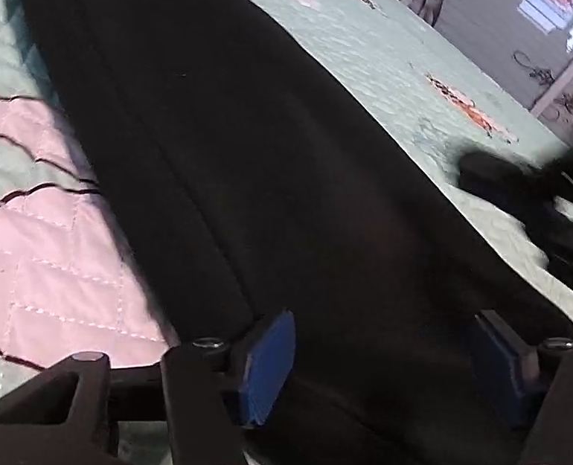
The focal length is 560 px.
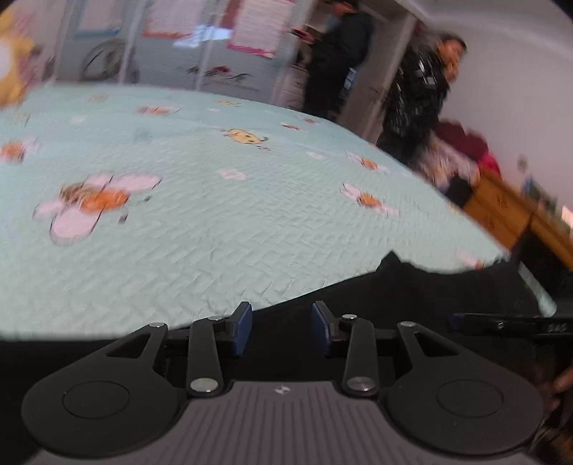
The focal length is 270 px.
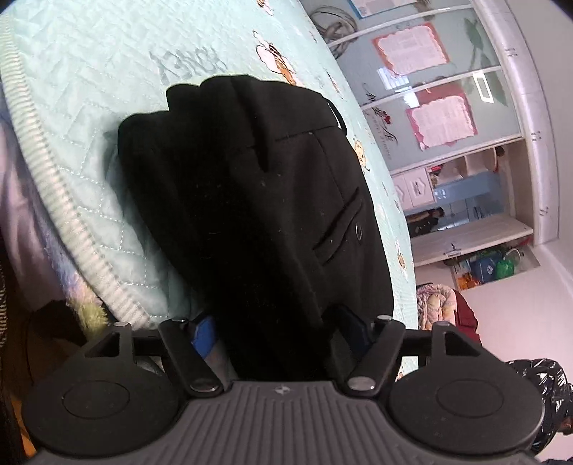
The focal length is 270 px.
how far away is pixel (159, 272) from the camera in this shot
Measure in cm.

Maybe 13.1 cm.

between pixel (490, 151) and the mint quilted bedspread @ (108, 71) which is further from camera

It would be pixel (490, 151).

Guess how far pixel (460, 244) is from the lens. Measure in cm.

Looks like 252.4 cm.

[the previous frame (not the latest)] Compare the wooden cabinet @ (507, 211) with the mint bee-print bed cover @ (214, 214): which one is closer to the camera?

The mint bee-print bed cover, it seems.

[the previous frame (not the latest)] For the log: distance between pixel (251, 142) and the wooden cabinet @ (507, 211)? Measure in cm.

Roughly 137.8 cm in a straight line.

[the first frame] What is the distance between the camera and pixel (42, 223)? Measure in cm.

Close to 14.9 cm.

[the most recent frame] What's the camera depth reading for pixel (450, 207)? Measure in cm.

About 296.6 cm from the camera.

